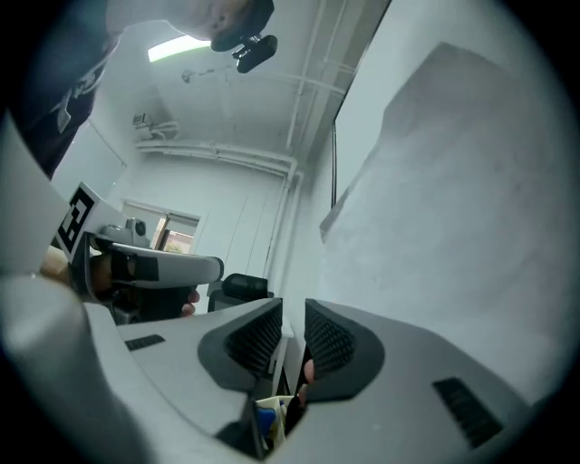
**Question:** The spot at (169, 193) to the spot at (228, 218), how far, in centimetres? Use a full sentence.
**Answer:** Between the spot at (169, 193) and the spot at (228, 218), the distance is 130.0 centimetres.

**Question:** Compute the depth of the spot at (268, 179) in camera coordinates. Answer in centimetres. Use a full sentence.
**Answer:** The range from the camera to the spot at (268, 179) is 222.3 centimetres.

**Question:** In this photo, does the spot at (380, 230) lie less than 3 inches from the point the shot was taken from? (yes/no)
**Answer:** no

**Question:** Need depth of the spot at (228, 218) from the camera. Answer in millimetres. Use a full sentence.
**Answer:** The camera sees the spot at (228, 218) at a depth of 1902 millimetres.

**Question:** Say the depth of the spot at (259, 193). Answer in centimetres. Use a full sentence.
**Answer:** The spot at (259, 193) has a depth from the camera of 211.5 centimetres.

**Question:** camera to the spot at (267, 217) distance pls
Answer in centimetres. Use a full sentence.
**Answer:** The spot at (267, 217) appears at a camera distance of 201.0 centimetres.

